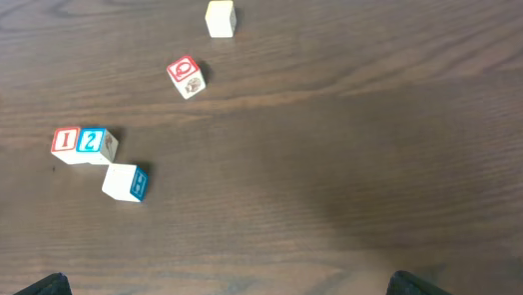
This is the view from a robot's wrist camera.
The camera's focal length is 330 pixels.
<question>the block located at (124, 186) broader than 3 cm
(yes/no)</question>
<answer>Yes</answer>
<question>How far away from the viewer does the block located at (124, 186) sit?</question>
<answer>About 31.7 cm</answer>
